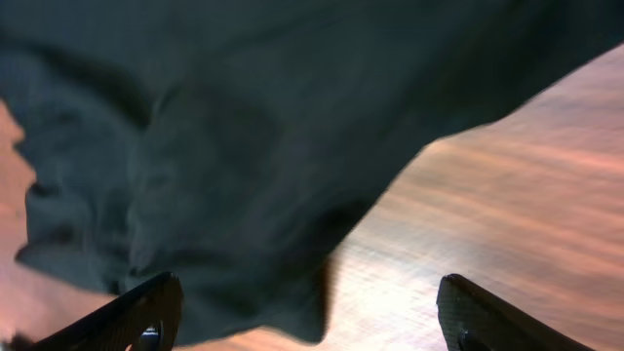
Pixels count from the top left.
Camera distance of point (604, 192)? Roughly is fine.
Answer: Around 5 inches.
Can you estimate how far point (604, 192) is from point (22, 244)? Roughly is fine.
Answer: Around 21 inches.
Looking at this photo, is point (128, 248) or point (321, 196) farther from where the picture was taken?
Answer: Point (128, 248).
